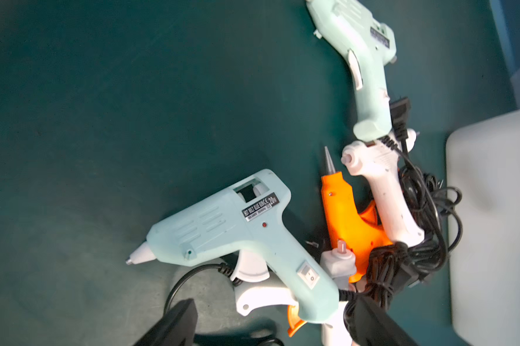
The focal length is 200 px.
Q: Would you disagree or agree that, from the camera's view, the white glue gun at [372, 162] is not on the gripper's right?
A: disagree
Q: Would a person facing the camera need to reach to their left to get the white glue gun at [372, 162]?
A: yes
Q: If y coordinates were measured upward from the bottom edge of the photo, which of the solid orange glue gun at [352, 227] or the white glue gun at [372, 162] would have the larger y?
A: the white glue gun
